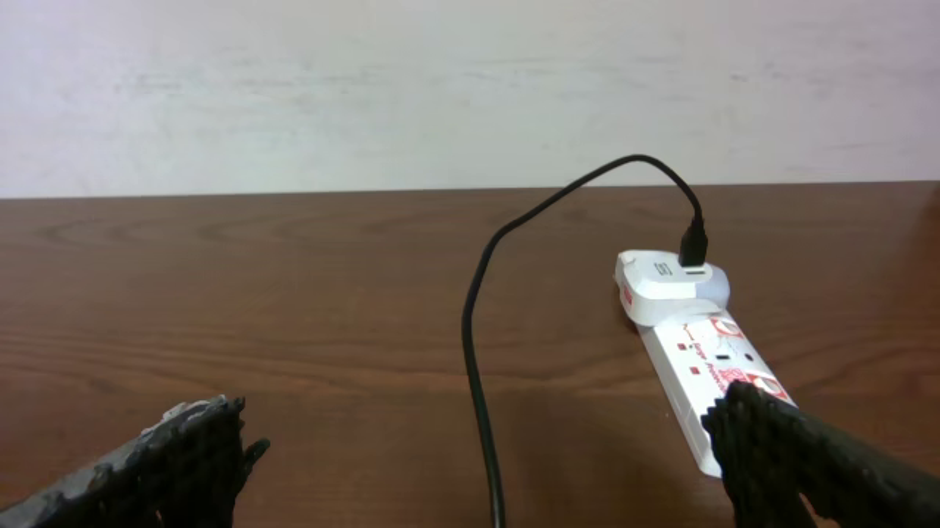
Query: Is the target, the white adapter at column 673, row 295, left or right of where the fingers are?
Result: Right
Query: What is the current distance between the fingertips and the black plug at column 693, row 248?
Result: 29.1 cm
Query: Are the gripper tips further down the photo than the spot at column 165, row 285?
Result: Yes
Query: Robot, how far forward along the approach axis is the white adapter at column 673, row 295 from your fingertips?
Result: 21.8 cm
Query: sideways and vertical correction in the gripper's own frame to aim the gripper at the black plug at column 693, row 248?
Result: Right by 15.9 cm / down by 5.9 cm
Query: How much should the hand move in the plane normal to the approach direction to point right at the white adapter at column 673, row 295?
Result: Right by 14.2 cm / down by 8.6 cm
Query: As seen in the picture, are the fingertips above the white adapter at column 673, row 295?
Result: No
